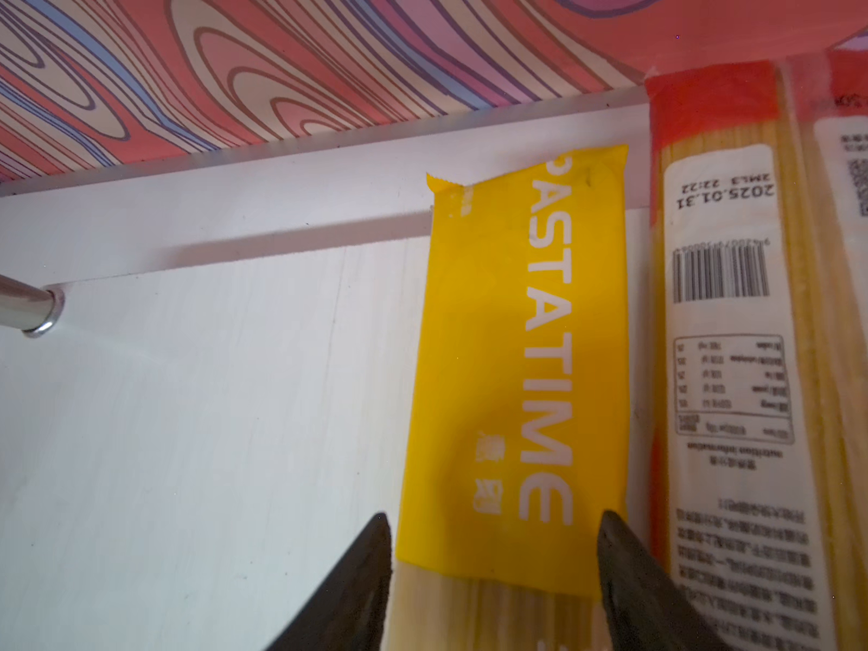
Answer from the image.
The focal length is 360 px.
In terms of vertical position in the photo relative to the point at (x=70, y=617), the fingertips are further up.
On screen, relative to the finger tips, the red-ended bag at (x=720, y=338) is higher.
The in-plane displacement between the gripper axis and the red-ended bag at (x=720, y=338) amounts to 7.6 cm right and 3.2 cm up.
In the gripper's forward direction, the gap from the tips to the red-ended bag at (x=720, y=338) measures 3.9 cm.
